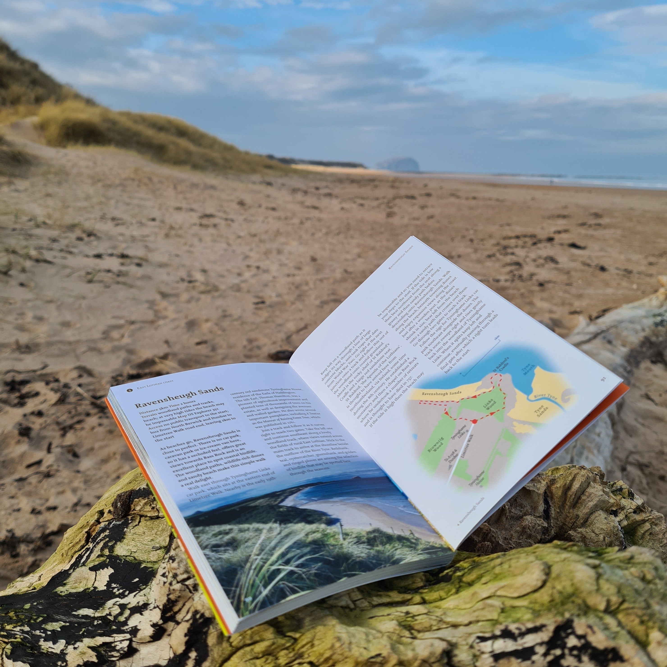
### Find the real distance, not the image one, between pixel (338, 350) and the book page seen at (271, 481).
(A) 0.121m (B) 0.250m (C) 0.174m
(A) 0.121m

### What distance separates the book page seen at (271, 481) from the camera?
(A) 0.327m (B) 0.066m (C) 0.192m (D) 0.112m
(A) 0.327m

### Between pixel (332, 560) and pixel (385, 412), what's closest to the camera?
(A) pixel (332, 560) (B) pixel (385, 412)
(A) pixel (332, 560)

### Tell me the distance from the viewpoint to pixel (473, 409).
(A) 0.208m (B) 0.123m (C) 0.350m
(C) 0.350m

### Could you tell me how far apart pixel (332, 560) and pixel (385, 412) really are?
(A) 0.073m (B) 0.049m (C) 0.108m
(C) 0.108m

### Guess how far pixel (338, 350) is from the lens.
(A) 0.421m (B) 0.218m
(A) 0.421m

